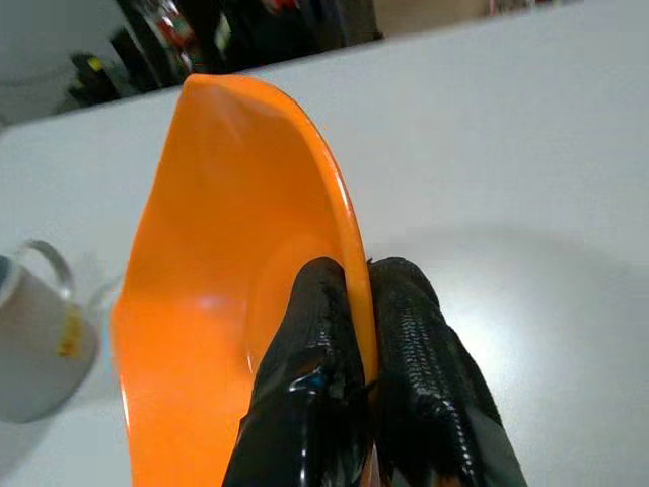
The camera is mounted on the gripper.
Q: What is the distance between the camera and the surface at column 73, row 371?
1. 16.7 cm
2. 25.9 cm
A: 2
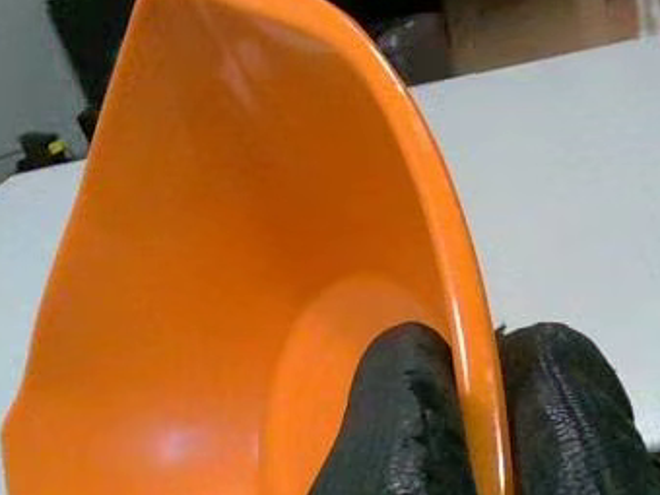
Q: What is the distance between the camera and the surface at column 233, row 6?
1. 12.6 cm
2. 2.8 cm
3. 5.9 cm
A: 1
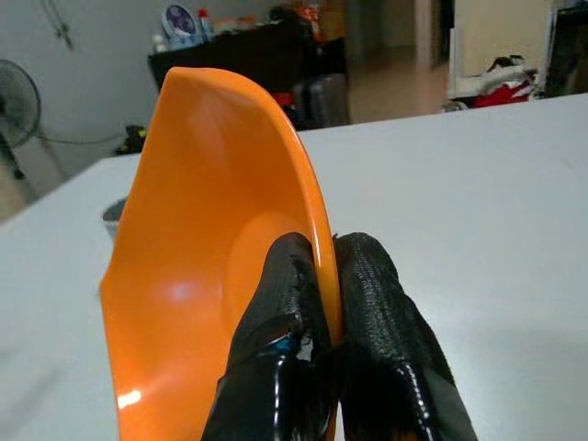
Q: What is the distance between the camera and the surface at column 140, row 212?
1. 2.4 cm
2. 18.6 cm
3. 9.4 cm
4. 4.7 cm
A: 2
